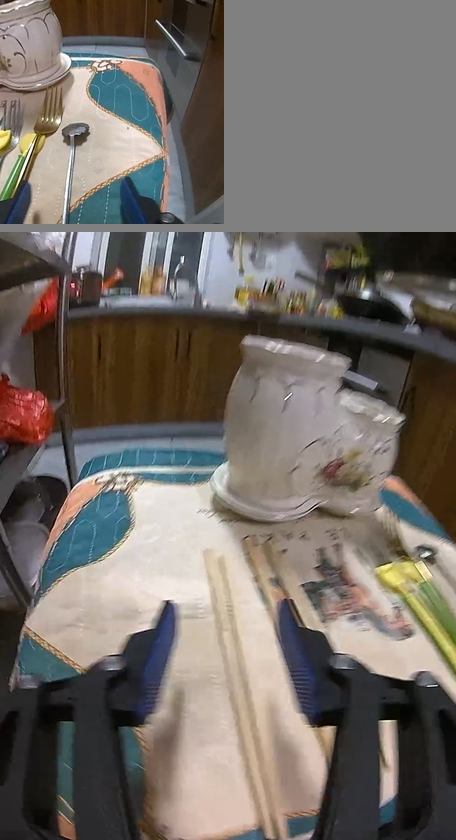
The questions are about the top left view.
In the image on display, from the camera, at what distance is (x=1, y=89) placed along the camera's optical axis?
0.774 feet

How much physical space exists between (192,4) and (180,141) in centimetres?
55.2

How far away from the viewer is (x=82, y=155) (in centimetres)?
15.9

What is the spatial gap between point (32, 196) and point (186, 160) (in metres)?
0.654

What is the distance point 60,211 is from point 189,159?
622 mm

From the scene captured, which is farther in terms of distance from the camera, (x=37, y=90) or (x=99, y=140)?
(x=37, y=90)

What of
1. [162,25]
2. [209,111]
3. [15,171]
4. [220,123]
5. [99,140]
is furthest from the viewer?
[162,25]

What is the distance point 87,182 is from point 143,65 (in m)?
0.207

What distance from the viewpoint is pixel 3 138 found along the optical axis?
0.543 feet

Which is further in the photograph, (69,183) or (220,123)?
(220,123)

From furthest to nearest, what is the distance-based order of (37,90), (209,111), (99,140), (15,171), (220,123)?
(209,111)
(220,123)
(37,90)
(99,140)
(15,171)

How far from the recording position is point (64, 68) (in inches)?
9.11

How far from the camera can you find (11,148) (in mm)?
161

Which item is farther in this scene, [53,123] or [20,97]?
[20,97]

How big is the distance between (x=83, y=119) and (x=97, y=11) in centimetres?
148.7

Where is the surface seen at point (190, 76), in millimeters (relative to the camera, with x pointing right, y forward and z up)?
(307, 661, 143)

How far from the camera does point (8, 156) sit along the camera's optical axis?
154 millimetres

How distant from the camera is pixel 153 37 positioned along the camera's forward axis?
1.253m

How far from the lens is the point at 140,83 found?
9.72 inches

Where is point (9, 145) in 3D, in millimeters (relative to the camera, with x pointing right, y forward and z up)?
(-103, 164, -32)

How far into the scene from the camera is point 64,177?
142 millimetres

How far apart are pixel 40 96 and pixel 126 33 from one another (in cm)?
150.4

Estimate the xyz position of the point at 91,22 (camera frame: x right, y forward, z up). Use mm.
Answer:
(-146, 1473, 783)
